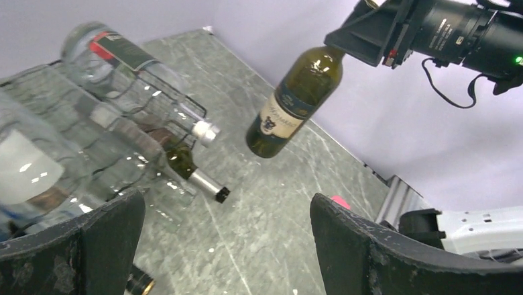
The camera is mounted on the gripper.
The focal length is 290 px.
Measure the gap from the fingertips to the wine bottle @ x=308, y=84. No need to be exact. Reply in plain English. -> Close to 32 centimeters.
Measure the gap from the fingertips to the white label @ x=279, y=123. No need to be exact. Reply in plain English. -> Close to 35 centimeters.
